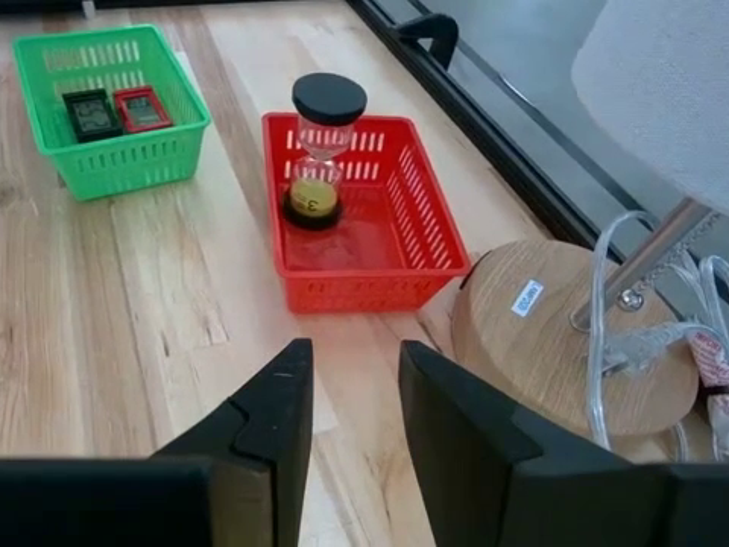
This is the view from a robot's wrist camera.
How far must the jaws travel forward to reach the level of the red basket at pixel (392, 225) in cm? 27.3
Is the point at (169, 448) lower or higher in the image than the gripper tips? lower
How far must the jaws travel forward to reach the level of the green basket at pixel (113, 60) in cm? 36.4
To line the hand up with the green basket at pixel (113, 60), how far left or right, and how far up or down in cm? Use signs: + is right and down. (-18.1, -8.2)
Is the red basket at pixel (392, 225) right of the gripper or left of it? right
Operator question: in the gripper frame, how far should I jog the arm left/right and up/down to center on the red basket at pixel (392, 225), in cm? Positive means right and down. (5.2, 4.1)
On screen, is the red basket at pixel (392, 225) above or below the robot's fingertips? above
